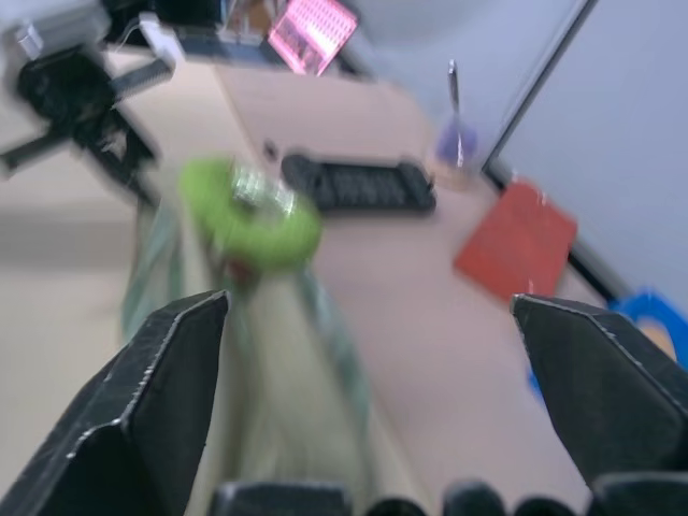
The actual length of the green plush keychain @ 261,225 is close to 0.08 m.
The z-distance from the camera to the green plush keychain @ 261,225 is 0.21 m.
